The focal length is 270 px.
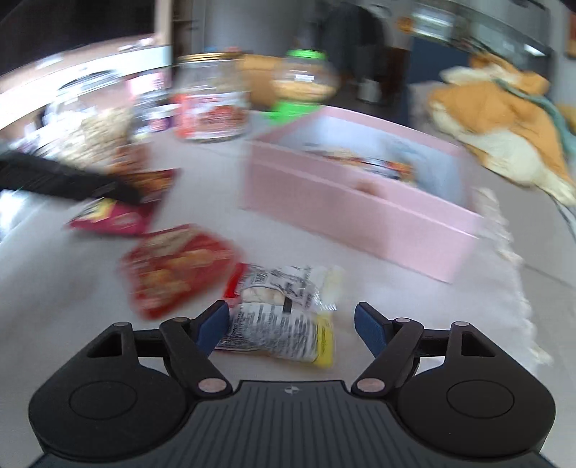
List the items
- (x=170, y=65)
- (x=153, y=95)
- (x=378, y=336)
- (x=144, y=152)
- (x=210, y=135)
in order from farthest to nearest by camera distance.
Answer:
(x=170, y=65)
(x=153, y=95)
(x=210, y=135)
(x=144, y=152)
(x=378, y=336)

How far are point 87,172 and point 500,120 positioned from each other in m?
1.127

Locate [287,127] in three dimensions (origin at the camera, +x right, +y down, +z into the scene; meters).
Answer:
(-0.005, -0.120, 0.263)

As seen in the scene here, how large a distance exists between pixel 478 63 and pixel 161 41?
2395mm

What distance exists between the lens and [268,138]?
237 millimetres

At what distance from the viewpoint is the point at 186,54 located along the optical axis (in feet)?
6.637

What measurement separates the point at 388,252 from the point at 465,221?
0.223 ft

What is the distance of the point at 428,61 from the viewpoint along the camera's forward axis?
1137mm

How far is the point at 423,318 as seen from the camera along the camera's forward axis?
0.555 ft

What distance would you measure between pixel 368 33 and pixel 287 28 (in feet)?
10.969

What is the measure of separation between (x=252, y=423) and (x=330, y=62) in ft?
5.121

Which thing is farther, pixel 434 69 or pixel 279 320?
pixel 434 69

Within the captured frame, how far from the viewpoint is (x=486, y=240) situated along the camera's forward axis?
24.5 cm

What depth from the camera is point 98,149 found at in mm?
529

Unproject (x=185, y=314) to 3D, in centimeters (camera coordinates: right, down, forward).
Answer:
(-6.8, 4.6, 15.8)

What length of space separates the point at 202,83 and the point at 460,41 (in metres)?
1.769

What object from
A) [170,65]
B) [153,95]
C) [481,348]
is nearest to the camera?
[481,348]

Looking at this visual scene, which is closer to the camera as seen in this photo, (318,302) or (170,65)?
(318,302)

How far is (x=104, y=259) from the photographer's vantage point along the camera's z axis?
0.604 feet

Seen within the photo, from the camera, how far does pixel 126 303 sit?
157 mm

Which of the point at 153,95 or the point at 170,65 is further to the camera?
the point at 170,65

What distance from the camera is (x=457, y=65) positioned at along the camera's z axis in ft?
3.514

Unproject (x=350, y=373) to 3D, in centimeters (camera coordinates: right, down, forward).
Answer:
(3.3, 7.4, 13.8)
